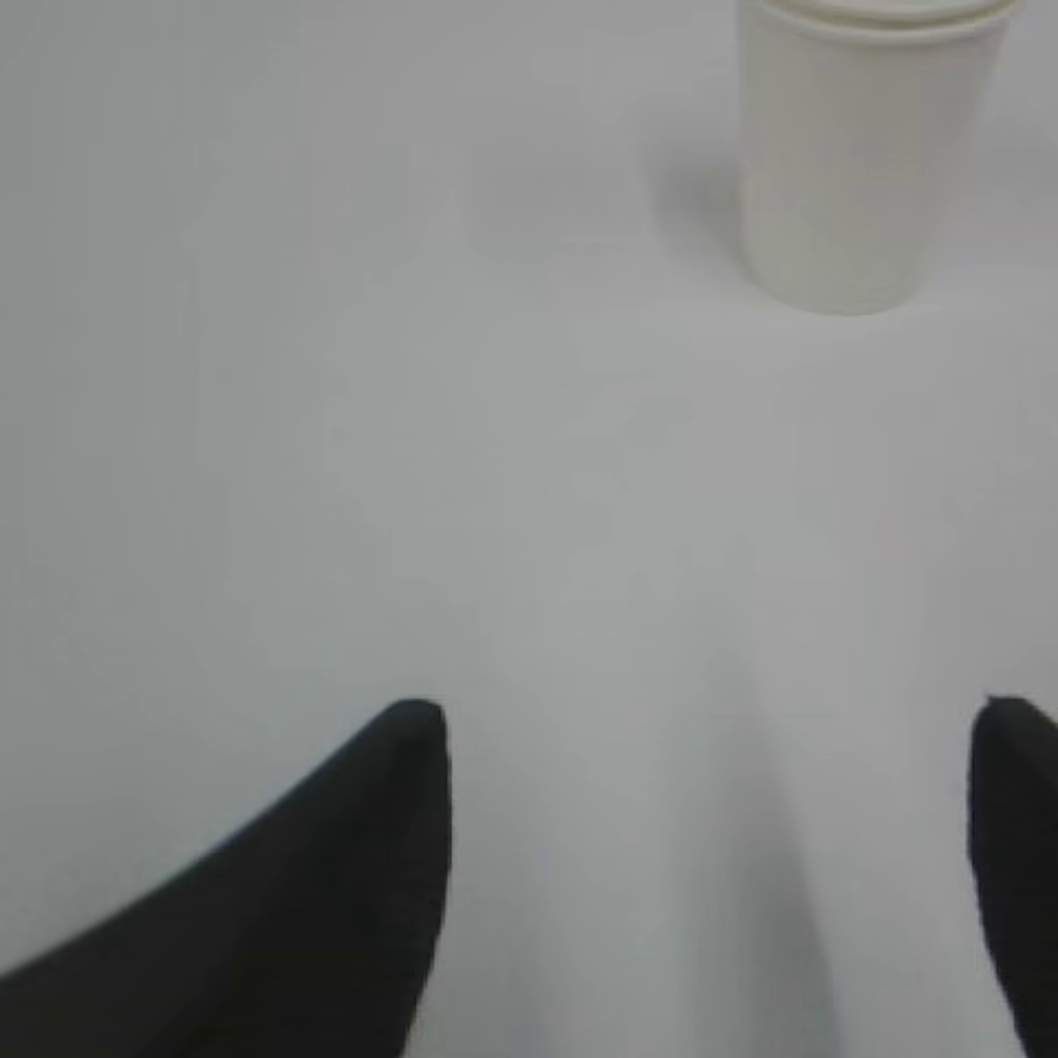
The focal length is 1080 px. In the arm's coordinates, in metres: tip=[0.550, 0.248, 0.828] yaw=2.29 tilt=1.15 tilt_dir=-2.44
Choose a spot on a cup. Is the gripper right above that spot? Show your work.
Cup: pixel (860, 89)
Going straight down, the gripper lands at: (680, 1021)
Gap right in the image: about 0.034 m
Gap up in the image: about 0.177 m
Image right, in the arm's axes = (cos(yaw), sin(yaw)) = (cos(2.29), sin(2.29)) = (-0.659, 0.752)
Image up, in the arm's axes = (-sin(yaw), cos(yaw)) = (-0.752, -0.659)
Move = gap right * image right + gap up * image up = 0.034 * (-0.659, 0.752) + 0.177 * (-0.752, -0.659) = (-0.156, -0.091) m
Goal = tip + move = (0.550, 0.248) + (-0.156, -0.091) = (0.394, 0.157) m
Distance to move = sqrt((-0.156)^2 + (-0.091)^2) = 0.181 m
Lined up (within 0.02 m)? 0.181 >= 0.02, so no
